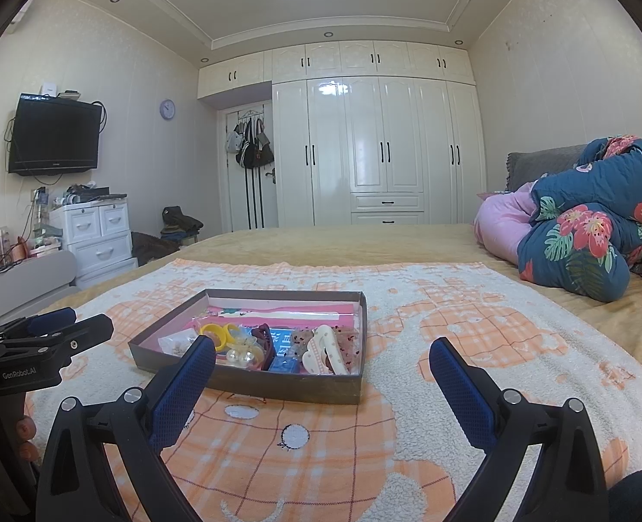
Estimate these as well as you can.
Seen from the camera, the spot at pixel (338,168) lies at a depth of 2.71 meters.
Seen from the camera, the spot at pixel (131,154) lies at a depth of 1.76 meters.
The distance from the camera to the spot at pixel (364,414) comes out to 0.22 meters.
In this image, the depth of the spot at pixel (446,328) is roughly 0.36 meters.
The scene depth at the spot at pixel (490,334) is 0.32 meters.
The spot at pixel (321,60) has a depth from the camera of 2.41 meters.
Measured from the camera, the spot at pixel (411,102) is 2.42 meters away.
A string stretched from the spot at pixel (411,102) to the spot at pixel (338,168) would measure 1.15 meters.
